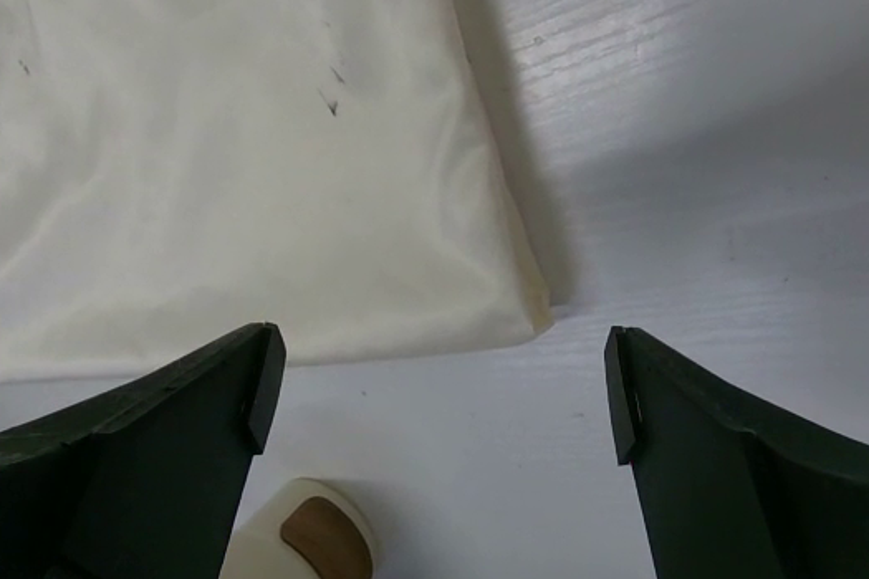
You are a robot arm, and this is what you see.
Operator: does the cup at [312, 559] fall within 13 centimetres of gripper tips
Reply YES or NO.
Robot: NO
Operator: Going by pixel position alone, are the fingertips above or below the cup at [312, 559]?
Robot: above
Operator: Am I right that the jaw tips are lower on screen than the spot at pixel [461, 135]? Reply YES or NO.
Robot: YES
